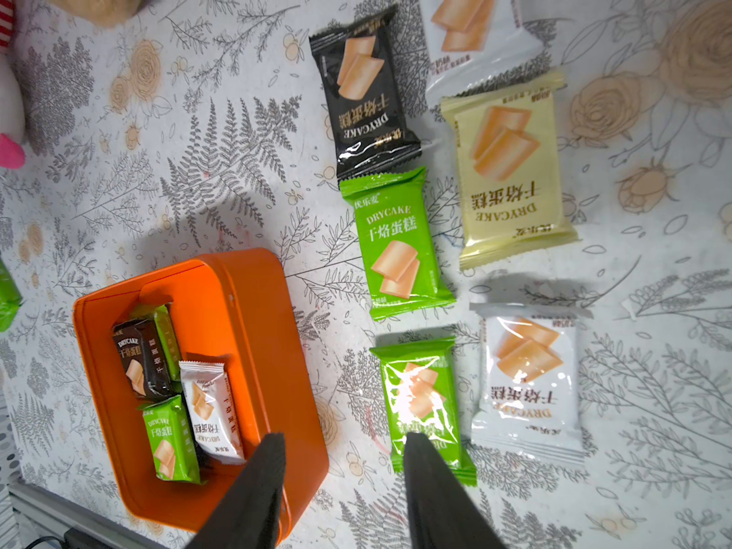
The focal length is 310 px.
Prompt: Is pixel 9,201 nearer to the point the photo was taken from than pixel 548,427?
A) No
B) Yes
Response: A

Prompt: what is distance between pixel 548,427 and the cookies at 399,243
A) 6.0 cm
B) 11.9 cm
Response: B

Prompt: Which of pixel 128,409 and the cookies at 399,243 is the camera farther from?
A) pixel 128,409
B) the cookies at 399,243
Response: A

Prompt: What's the distance to pixel 336,324 from the camera position?
A) 14.1 cm
B) 9.0 cm
C) 22.0 cm
Response: C

Prompt: Is pixel 304,484 more distant from the camera than 10 cm?
A) Yes
B) No
Response: A

